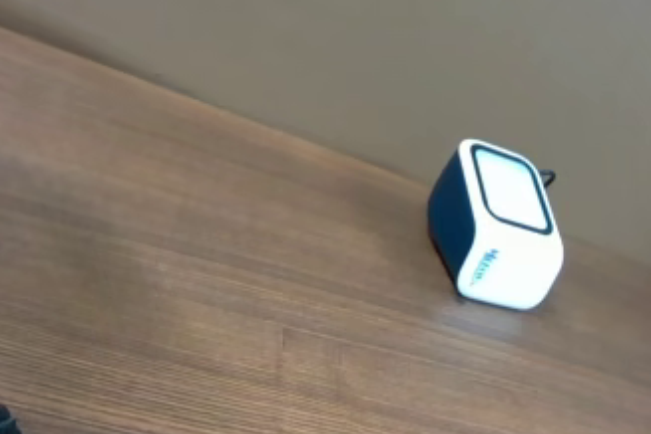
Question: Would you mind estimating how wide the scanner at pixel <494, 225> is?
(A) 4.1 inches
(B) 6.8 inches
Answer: (A) 4.1 inches

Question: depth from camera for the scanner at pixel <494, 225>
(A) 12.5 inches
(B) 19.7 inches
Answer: (B) 19.7 inches

